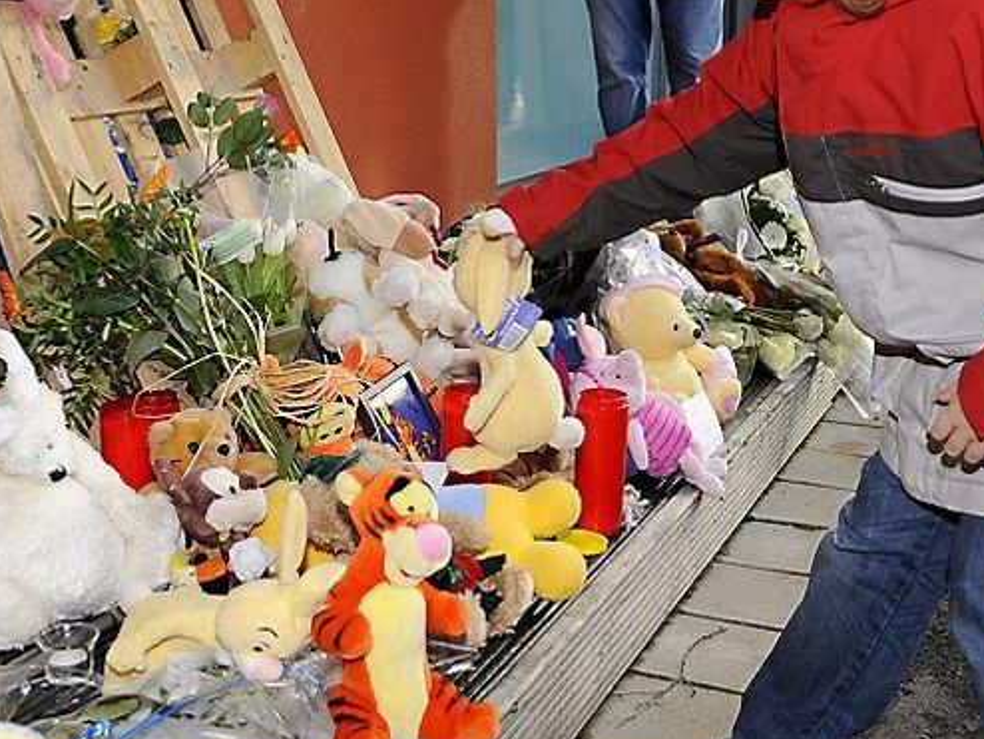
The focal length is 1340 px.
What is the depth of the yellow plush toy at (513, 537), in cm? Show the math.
Opposite edges: (439, 504), (580, 504)
True size ≈ 24.1 cm
Size in the image = 580 - 439 = 141 px
Depth = focal length * true size / size in the image = 1340 * 24.1 / 141 = 229.0 cm
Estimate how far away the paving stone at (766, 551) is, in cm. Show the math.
Opposite edges: (729, 541), (814, 553)
True size ≈ 19.9 cm
Size in the image = sqrt((814 - 729)^2 + (553 - 541)^2) = 86 px
Depth = focal length * true size / size in the image = 1340 * 19.9 / 86 = 310.1 cm
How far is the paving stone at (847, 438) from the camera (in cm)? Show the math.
Opposite edges: (810, 436), (877, 445)
True size ≈ 19.5 cm
Size in the image = sqrt((877 - 810)^2 + (445 - 436)^2) = 68 px
Depth = focal length * true size / size in the image = 1340 * 19.5 / 68 = 384.3 cm
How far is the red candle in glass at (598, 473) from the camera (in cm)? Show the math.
Opposite edges: (604, 387), (600, 535)
True size ≈ 28.1 cm
Size in the image = sqrt((604 - 600)^2 + (535 - 387)^2) = 148 px
Depth = focal length * true size / size in the image = 1340 * 28.1 / 148 = 254.4 cm
